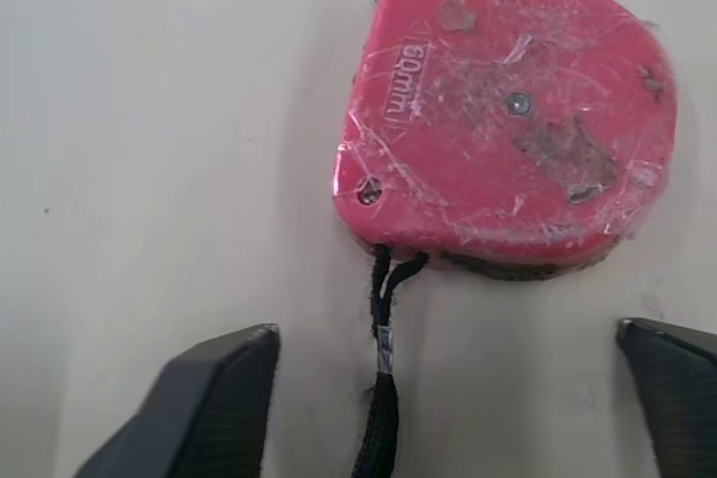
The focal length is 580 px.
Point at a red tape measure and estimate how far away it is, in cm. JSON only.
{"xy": [509, 126], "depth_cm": 10.3}
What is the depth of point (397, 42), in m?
0.107
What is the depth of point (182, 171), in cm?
11.8
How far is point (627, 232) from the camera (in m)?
0.099
